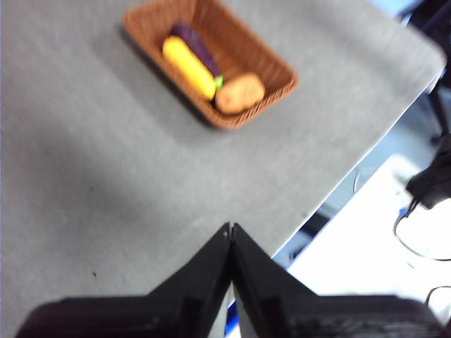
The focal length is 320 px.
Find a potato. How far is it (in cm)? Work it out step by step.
Position in the image: (240, 93)
Opposite edges: (232, 79), (246, 108)
Size in pixels = √((246 - 232)² + (108 - 79)²) = 32 px
Actual size ≈ 5.4 cm
Depth = focal length · actual size / size in pixels = 320 · 5.4 / 32 = 54.0 cm
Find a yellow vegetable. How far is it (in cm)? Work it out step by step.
Position in the image: (177, 53)
Opposite edges: (165, 39), (214, 92)
Size in pixels = √((214 - 165)² + (92 - 39)²) = 72 px
Actual size ≈ 12.7 cm
Depth = focal length · actual size / size in pixels = 320 · 12.7 / 72 = 56.4 cm
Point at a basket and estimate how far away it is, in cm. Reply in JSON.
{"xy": [238, 52], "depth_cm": 61.4}
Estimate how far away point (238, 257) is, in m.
0.100
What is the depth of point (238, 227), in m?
0.125
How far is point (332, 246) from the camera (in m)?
0.504
